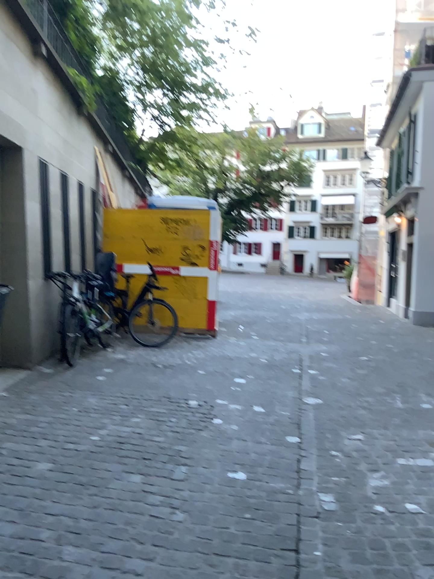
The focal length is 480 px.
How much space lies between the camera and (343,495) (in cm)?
268

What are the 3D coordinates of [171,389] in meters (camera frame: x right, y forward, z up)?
(-0.42, 4.61, -1.01)

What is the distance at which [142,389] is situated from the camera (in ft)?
15.0

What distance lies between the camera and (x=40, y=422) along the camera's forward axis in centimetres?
356

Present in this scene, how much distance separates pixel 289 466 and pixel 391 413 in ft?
4.67

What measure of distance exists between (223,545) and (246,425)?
1.57 metres

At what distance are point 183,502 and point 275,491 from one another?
1.78 ft

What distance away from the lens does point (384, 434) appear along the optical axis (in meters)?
3.60

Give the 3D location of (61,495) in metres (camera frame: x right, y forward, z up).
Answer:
(-0.81, 2.50, -1.10)

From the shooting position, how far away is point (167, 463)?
2.96 meters

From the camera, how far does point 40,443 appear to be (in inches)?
125

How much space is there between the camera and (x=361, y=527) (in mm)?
2350

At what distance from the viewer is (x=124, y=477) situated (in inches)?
108

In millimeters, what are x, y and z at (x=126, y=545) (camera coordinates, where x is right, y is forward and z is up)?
(-396, 2129, -1159)

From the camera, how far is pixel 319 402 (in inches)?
172
